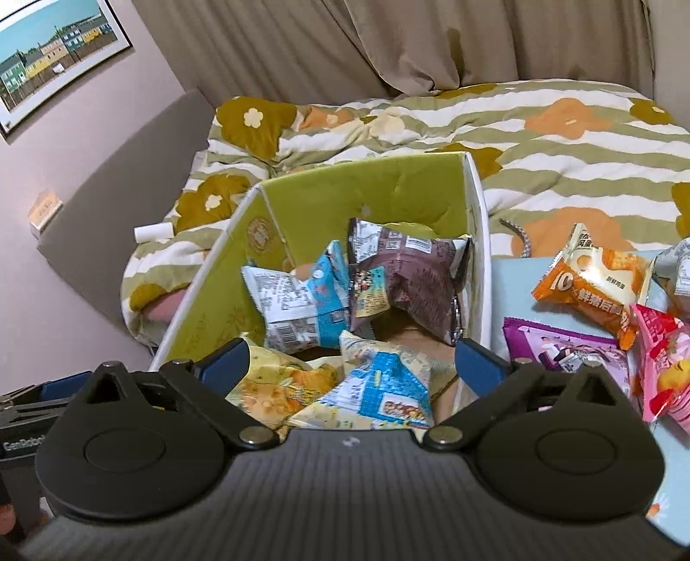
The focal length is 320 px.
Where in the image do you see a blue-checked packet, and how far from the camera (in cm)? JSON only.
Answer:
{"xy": [380, 389], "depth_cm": 20.6}

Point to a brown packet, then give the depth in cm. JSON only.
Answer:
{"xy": [410, 276], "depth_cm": 27.8}

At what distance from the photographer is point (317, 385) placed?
256mm

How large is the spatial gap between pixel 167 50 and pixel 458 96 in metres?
1.42

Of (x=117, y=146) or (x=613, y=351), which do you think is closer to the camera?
(x=613, y=351)

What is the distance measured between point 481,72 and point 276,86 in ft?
3.06

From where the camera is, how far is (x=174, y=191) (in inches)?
46.22

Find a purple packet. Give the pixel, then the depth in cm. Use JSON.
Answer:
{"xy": [556, 345], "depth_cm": 19.2}

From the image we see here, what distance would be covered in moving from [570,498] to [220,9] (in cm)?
165.8

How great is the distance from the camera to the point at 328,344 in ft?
1.01

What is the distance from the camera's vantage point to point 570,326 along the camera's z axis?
0.26m

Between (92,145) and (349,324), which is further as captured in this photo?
(92,145)

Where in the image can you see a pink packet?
[664, 367]

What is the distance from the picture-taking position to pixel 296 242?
0.41 m

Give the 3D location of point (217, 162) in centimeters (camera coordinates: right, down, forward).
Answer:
(-52.2, -40.8, 114.2)

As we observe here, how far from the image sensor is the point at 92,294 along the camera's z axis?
865mm

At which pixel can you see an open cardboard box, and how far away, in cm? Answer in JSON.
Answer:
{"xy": [481, 225], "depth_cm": 23.0}

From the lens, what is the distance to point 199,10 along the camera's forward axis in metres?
0.99

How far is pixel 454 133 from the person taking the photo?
0.88m

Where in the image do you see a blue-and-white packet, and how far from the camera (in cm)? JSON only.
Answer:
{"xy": [298, 302], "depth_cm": 29.7}

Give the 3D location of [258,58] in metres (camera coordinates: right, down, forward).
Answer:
(-0.423, -0.962, 1.218)

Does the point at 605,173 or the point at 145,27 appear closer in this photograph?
the point at 605,173

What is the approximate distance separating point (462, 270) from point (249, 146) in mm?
1035
